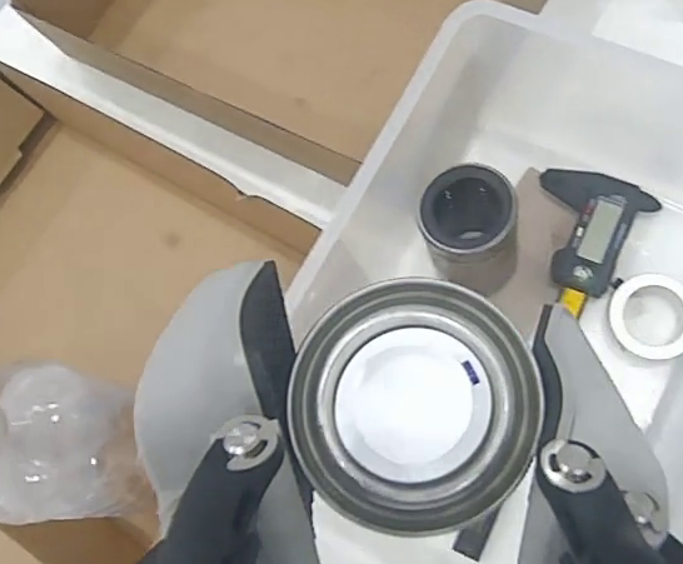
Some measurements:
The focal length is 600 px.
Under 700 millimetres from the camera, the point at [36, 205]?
yes
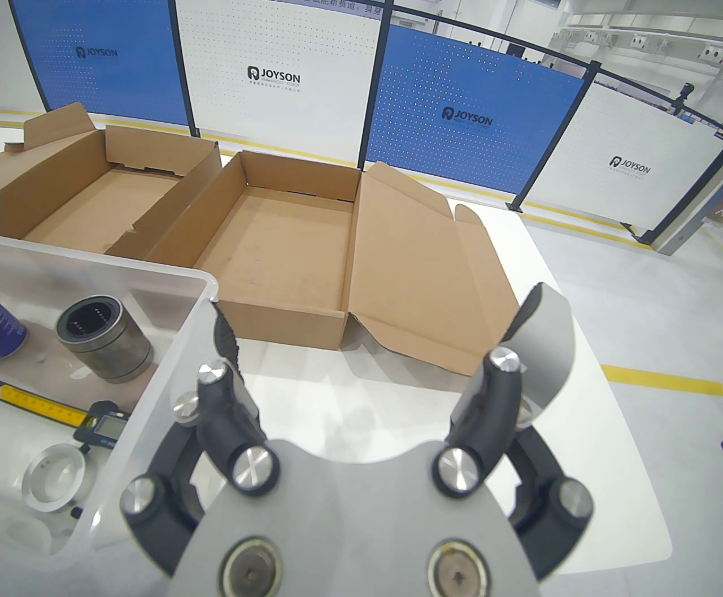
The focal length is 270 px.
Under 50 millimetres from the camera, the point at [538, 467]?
no
